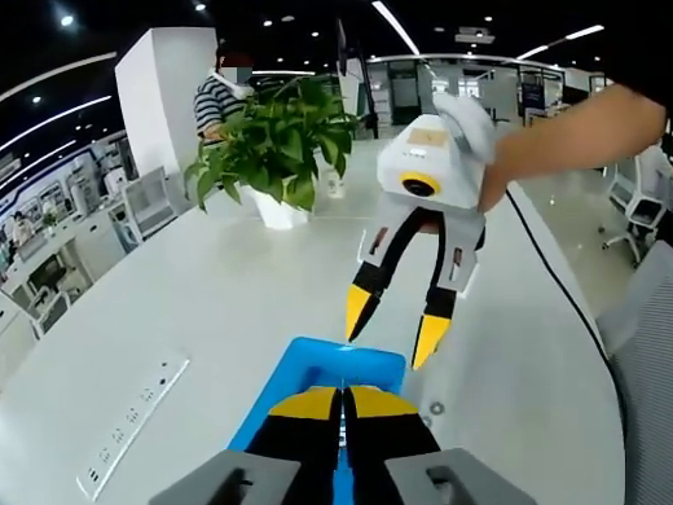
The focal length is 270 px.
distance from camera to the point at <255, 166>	0.502 m.
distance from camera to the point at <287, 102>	0.531 m.
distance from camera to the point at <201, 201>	0.490 m.
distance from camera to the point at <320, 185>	0.907 m.
